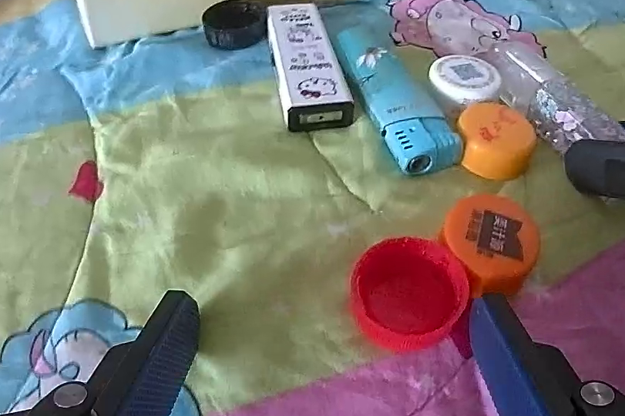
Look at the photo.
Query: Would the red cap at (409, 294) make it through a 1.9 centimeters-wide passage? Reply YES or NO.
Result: NO.
